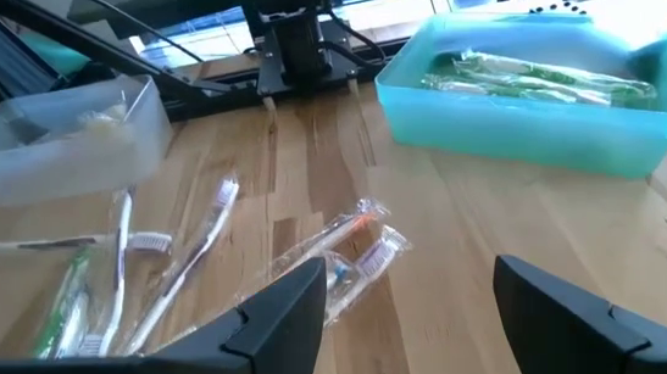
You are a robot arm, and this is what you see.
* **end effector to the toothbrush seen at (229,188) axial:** 24.9 centimetres
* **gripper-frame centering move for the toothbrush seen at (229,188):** left: 15.0 centimetres and down: 6.1 centimetres
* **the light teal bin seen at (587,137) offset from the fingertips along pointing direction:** 21.7 centimetres
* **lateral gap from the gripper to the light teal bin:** right: 15.4 centimetres
